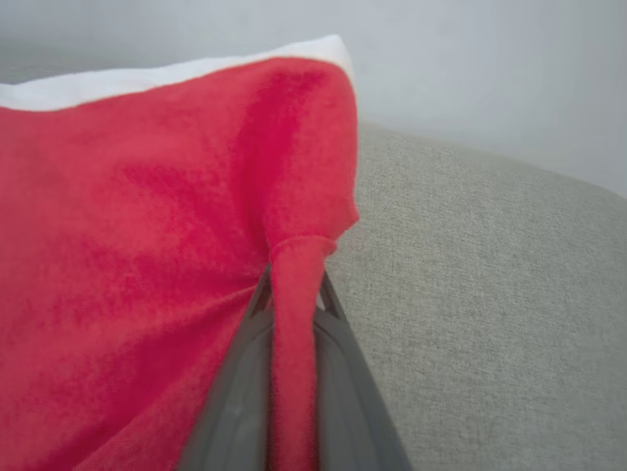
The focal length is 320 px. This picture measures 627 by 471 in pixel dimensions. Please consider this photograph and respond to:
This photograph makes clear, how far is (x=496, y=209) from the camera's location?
0.709 ft

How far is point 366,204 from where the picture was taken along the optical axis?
0.194 m

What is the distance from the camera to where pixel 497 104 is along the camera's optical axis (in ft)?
1.173

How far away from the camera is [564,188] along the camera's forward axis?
0.868ft

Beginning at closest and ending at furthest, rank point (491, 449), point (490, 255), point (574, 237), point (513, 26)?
point (491, 449) → point (490, 255) → point (574, 237) → point (513, 26)

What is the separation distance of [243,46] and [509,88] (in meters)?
0.281

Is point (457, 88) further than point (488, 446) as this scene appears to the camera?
Yes

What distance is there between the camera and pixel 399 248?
177 millimetres

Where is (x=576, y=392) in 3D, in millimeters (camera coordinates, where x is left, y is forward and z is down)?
(-127, 148, 75)

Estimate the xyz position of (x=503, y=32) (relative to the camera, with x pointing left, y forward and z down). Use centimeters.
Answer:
(-17.5, 30.5, -18.7)

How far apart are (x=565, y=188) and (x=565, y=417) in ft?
0.648

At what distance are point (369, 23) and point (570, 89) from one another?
0.215 meters

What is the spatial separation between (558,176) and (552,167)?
0.151 metres

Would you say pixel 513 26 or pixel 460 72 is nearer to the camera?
pixel 513 26

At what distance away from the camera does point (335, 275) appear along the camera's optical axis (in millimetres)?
158

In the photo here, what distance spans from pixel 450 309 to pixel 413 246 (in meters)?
0.040

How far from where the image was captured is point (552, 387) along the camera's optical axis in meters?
0.146

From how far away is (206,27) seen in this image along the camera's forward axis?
1.108 ft

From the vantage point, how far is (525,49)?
0.313m

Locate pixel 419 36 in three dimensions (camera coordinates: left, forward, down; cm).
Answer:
(-10.1, 31.9, -19.0)

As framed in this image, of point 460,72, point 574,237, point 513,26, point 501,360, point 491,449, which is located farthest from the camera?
point 460,72

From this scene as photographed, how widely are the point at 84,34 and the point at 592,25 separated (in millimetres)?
511

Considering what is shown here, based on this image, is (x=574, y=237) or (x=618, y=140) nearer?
(x=574, y=237)
